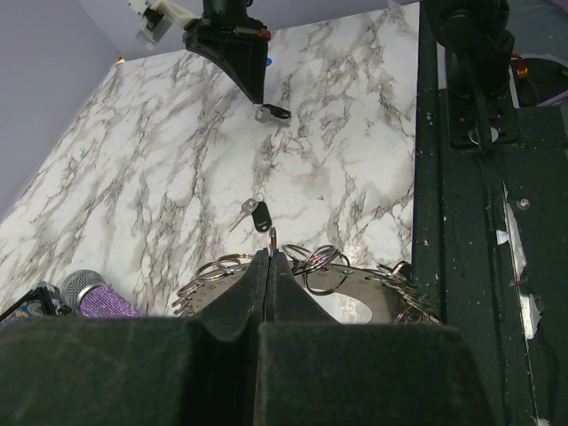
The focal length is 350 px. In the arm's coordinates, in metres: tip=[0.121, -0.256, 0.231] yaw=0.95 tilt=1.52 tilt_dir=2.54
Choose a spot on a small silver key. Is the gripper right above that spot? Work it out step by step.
Small silver key: pixel (249, 206)
Spot straight below the gripper: (356, 372)
Gap right in the picture ≈ -0.114 m
Gap up in the picture ≈ 0.211 m
Picture right, in the arm's axes = (cos(yaw), sin(yaw)) = (cos(0.95), sin(0.95)) = (0.582, 0.813)
Picture up, in the arm's axes = (-sin(yaw), cos(yaw)) = (-0.813, 0.582)
Move = gap right × picture right + gap up × picture up = -0.114 × (0.582, 0.813) + 0.211 × (-0.813, 0.582) = (-0.238, 0.030) m
New position = tip + move = (0.121, -0.256) + (-0.238, 0.030) = (-0.117, -0.226) m
Distance to move = √((-0.238)² + 0.030²) = 0.240 m
Lined up (within 0.02 m)? 0.240 ≥ 0.02, so no
